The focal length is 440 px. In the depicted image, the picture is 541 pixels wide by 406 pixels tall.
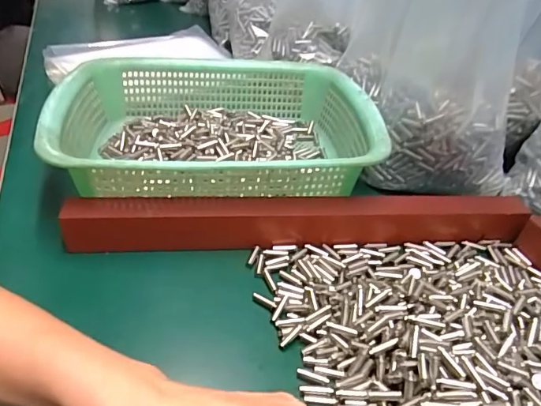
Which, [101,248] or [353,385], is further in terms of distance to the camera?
[101,248]

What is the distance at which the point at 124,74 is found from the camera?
19.43 inches

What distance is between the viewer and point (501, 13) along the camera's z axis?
16.86 inches

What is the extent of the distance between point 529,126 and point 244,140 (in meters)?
0.298

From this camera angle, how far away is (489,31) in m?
0.449

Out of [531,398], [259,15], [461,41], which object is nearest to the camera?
[531,398]

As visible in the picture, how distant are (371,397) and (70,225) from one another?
24.9 centimetres

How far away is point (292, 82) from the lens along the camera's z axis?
1.709 ft

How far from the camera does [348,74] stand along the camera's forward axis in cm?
50.4

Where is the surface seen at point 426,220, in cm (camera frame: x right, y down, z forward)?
(13.7, 1.6, 38.6)

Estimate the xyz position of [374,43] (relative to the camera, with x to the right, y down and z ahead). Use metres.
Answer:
(0.126, -0.194, 0.533)

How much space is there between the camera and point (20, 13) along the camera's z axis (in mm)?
1100

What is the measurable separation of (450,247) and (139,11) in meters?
0.811

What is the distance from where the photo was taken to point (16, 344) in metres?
0.227

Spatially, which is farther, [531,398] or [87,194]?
[87,194]

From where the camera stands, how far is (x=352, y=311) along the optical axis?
12.45 inches

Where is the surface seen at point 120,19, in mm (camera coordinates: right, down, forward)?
(-313, -382, 914)

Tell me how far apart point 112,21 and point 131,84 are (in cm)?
50.0

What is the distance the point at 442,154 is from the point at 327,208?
0.125 metres

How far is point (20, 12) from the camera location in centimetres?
109.8

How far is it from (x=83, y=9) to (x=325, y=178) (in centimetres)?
76.9

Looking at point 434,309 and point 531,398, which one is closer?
point 531,398

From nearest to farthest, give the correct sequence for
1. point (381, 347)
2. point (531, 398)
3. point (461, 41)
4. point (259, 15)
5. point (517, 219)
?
point (531, 398) < point (381, 347) < point (517, 219) < point (461, 41) < point (259, 15)
